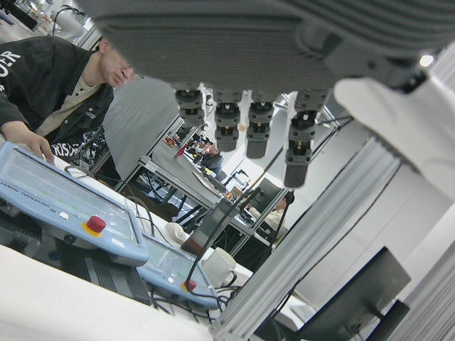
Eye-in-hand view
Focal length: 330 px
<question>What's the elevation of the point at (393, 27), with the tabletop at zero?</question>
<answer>0.306 metres</answer>
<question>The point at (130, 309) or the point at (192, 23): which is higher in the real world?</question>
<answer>the point at (192, 23)</answer>
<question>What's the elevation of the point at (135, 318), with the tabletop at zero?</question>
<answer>0.000 metres</answer>
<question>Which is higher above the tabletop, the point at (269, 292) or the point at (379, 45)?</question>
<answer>the point at (379, 45)</answer>
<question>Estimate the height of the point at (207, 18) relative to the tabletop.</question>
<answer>0.286 metres</answer>
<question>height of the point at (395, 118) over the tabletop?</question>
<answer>0.302 metres</answer>
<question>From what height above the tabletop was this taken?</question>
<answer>0.268 metres</answer>
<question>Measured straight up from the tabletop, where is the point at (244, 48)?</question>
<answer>0.288 metres</answer>
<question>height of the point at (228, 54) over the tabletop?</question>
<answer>0.284 metres</answer>
